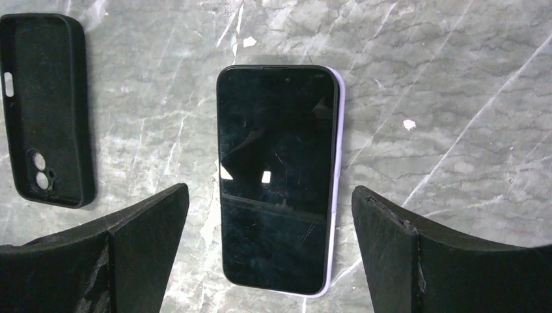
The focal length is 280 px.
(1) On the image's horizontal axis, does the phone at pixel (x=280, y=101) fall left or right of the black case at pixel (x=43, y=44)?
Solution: right
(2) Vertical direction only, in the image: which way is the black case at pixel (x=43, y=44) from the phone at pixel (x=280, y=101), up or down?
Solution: up
